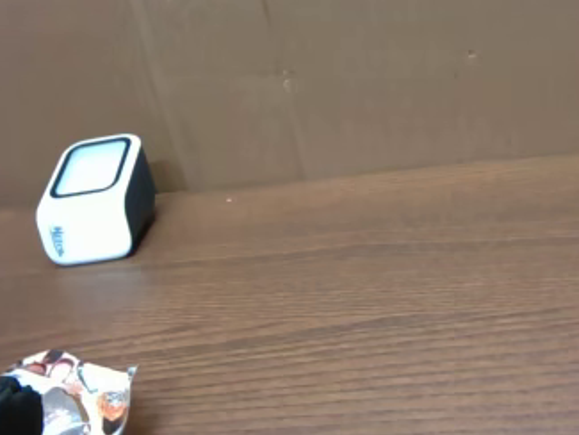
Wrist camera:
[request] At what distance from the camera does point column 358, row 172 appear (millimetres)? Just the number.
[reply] 637
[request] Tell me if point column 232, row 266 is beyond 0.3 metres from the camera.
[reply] yes
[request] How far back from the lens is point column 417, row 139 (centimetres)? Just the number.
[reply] 60.2
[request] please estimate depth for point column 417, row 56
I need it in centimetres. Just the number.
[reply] 55.9
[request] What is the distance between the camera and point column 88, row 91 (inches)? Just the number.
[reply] 26.5
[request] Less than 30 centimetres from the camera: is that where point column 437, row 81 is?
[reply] no
